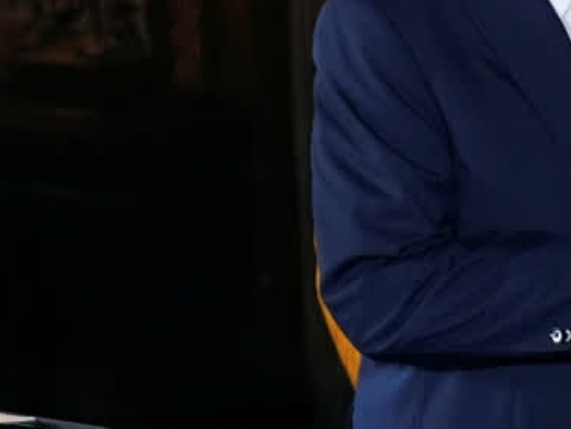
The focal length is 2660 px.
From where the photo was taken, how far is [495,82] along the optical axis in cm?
266

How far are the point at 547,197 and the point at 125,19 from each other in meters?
4.79

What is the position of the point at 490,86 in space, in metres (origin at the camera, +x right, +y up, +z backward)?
(0.20, 0.13, -2.66)

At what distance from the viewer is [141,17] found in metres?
7.33

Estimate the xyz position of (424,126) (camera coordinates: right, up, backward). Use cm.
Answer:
(14, 9, -263)

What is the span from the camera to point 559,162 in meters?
2.65

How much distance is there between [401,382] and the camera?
274cm

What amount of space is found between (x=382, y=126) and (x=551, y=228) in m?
0.20

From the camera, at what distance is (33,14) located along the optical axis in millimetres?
7491

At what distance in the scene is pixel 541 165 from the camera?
265 cm

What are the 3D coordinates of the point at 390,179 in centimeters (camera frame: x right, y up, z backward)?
(10, 3, -263)

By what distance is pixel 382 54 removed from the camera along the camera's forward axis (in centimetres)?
265

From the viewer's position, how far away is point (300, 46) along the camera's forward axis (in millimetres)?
6690

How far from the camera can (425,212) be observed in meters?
2.64
